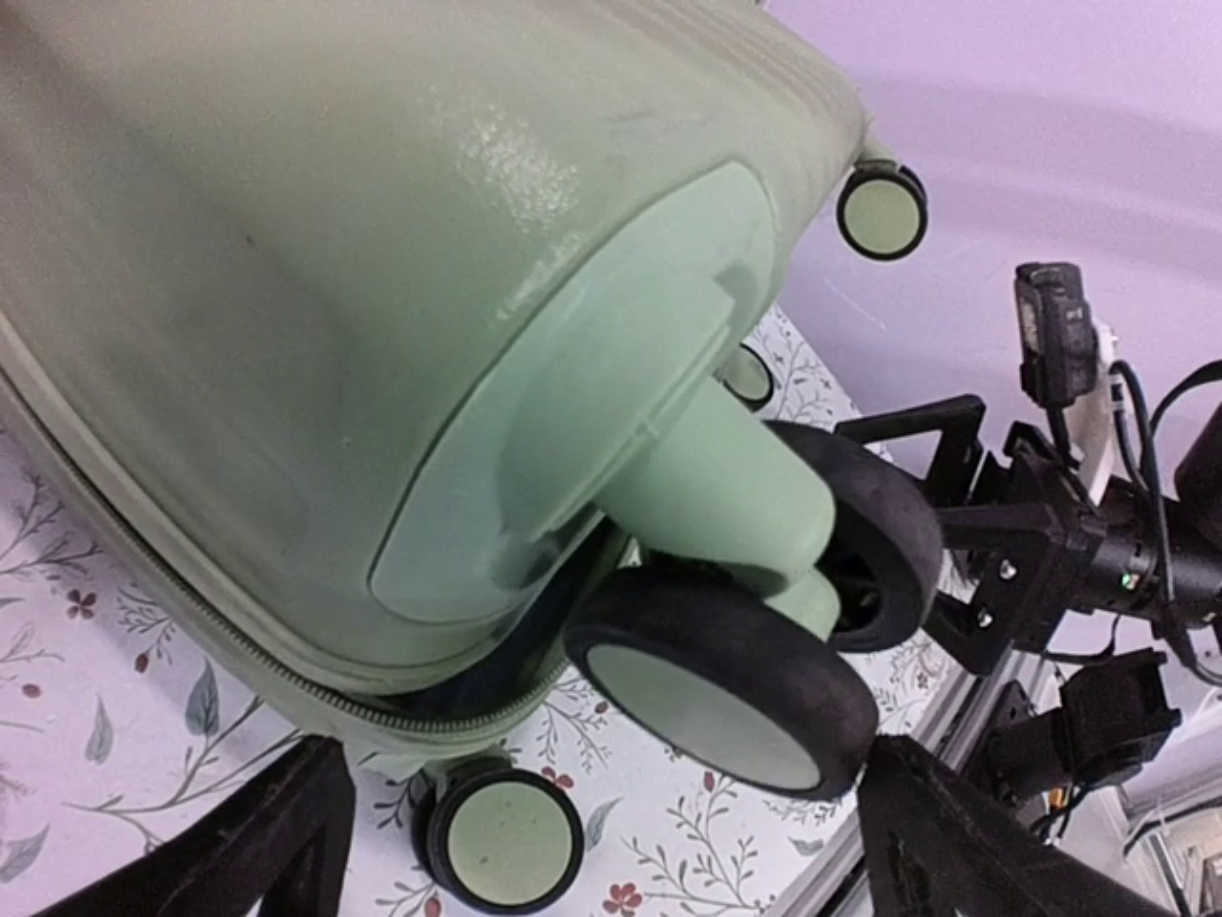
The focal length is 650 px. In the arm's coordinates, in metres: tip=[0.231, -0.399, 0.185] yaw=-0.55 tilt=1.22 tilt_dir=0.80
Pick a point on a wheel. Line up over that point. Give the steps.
Wheel: at (732, 682)
Spot straight below the gripper: (373, 845)
Gap right in the image ≈ 0.005 m
Gap up in the image ≈ 0.009 m
Image right, in the arm's axes = (cos(yaw), sin(yaw)) = (cos(-0.55), sin(-0.55)) = (0.853, -0.523)
Image up, in the arm's axes = (-sin(yaw), cos(yaw)) = (0.523, 0.853)
Move = gap right · image right + gap up · image up = 0.005 · (0.853, -0.523) + 0.009 · (0.523, 0.853) = (0.009, 0.005) m
Target = tip + move = (0.231, -0.399) + (0.009, 0.005) = (0.240, -0.394) m
Distance to move = √(0.009² + 0.005²) = 0.010 m
Lined up to begin with (within 0.02 m)? 0.010 < 0.02, so yes
